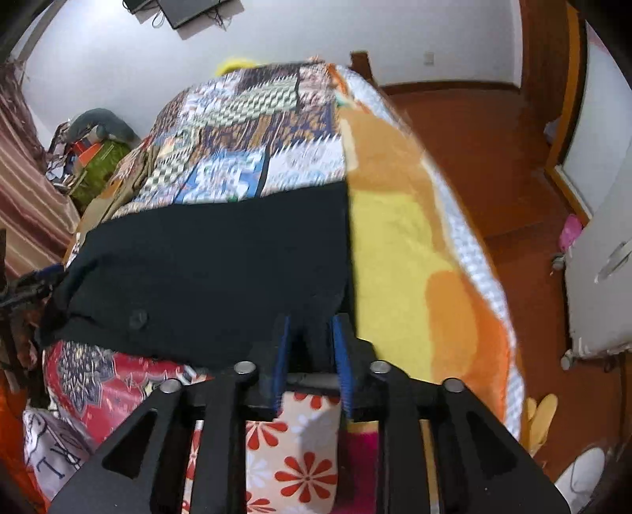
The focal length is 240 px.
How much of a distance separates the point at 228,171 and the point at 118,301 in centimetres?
21.7

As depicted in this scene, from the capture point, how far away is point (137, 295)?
0.614 feet

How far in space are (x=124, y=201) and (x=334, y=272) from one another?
0.437 metres

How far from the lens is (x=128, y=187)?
14.26 inches

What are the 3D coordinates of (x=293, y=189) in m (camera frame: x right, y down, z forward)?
(-0.015, -0.072, 0.235)

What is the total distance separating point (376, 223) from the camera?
0.702 ft

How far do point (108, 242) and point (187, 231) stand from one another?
0.155m

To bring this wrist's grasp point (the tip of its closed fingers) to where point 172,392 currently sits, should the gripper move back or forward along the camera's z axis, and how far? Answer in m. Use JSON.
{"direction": "back", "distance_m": 0.069}

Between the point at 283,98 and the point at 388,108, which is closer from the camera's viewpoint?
the point at 283,98

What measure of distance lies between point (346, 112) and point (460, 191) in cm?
76.0

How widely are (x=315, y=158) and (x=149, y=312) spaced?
0.239 m

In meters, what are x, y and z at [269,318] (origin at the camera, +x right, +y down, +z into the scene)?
(-0.027, 0.039, 0.166)

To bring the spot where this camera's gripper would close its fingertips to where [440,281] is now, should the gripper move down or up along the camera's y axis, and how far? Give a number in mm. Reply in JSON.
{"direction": "up", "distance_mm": 21}

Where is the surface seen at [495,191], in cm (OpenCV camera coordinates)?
(77.0, -29.3, 75.6)

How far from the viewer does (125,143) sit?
1348 mm

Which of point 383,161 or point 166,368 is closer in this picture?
point 166,368

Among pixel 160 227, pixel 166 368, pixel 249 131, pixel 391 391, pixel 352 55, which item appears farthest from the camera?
pixel 352 55

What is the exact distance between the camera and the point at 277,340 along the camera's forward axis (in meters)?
0.094

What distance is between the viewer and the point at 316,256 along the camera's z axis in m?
0.188

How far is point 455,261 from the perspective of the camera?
20.0 centimetres

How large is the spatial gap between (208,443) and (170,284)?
17.9cm

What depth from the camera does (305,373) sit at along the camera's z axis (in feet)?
0.504

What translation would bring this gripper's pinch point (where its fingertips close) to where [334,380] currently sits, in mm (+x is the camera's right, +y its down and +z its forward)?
(16, 42, 19)

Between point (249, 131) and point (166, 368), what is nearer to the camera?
point (166, 368)

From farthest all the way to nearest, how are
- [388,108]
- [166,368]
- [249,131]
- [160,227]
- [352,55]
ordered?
1. [352,55]
2. [388,108]
3. [249,131]
4. [160,227]
5. [166,368]

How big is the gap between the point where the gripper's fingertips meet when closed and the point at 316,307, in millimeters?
37

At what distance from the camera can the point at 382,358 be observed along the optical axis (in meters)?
0.152
